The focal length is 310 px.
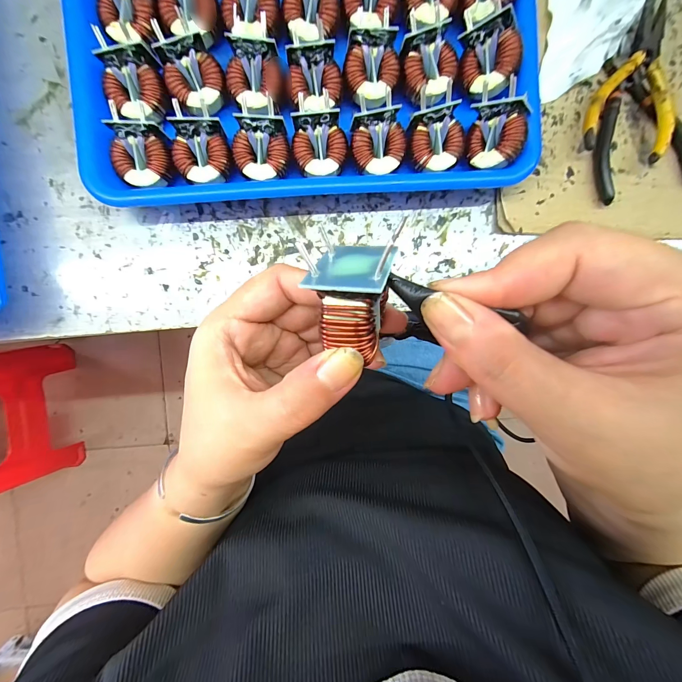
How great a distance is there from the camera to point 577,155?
0.255 metres

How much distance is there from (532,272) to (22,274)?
0.348 metres

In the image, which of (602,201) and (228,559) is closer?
(228,559)

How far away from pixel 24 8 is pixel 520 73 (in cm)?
37.8

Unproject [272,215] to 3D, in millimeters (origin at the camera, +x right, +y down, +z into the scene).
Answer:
(-55, -102, 251)

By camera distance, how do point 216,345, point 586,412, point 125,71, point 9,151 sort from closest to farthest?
point 586,412
point 216,345
point 125,71
point 9,151

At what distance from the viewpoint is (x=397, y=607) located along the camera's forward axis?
6.19 inches

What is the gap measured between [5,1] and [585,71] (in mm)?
447

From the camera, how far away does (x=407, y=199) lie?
25.5 cm

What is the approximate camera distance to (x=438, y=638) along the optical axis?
0.475 feet

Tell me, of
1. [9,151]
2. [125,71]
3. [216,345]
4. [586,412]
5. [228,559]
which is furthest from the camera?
[9,151]

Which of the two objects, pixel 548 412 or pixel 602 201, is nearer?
pixel 548 412

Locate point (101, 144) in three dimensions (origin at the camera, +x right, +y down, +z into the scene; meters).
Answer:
(-0.172, -0.142, 0.222)

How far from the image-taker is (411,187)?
0.252 meters

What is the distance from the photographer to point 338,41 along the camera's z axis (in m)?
0.237

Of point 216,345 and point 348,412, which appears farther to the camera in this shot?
point 348,412

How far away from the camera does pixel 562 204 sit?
0.838ft

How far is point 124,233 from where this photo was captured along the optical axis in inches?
9.78

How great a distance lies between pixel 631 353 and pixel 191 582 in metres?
0.225

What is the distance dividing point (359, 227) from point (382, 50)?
12.2 centimetres

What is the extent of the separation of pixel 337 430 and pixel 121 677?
0.194 m

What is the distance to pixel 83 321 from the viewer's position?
0.820 feet

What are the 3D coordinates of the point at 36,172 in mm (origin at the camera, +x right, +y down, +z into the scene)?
(-239, -132, 243)
